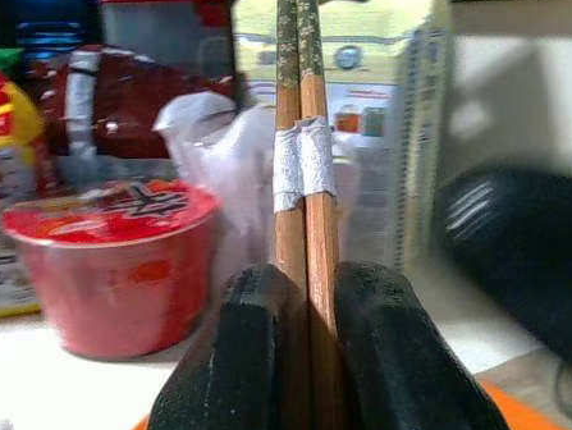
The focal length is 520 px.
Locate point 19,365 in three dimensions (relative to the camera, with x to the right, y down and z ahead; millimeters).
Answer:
(-162, 91, 301)

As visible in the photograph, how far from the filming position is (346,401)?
0.075m

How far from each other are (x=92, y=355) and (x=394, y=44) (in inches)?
10.72

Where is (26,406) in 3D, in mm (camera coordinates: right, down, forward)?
(-140, 103, 267)

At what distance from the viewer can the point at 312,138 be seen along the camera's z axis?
0.397ft

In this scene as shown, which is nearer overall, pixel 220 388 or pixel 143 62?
pixel 220 388

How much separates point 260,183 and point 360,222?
10.7 cm

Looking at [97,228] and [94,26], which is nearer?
[97,228]

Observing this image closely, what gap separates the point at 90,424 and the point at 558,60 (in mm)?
377

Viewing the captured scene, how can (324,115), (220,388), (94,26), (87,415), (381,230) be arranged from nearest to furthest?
(220,388) → (324,115) → (87,415) → (381,230) → (94,26)

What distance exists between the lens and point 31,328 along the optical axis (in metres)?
0.338

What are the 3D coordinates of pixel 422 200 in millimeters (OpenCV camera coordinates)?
(102, -11, 392)

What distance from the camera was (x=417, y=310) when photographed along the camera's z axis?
72mm

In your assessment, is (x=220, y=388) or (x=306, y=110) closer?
(x=220, y=388)

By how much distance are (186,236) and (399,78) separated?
17.0cm

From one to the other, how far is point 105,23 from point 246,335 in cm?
44.0

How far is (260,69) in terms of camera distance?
38.3cm

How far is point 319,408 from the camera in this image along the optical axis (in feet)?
0.250

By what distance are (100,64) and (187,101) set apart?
3.13 inches

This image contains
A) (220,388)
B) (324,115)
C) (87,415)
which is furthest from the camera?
(87,415)

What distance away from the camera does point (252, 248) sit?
321mm

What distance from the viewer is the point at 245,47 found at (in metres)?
0.388

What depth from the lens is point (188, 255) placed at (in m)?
0.301
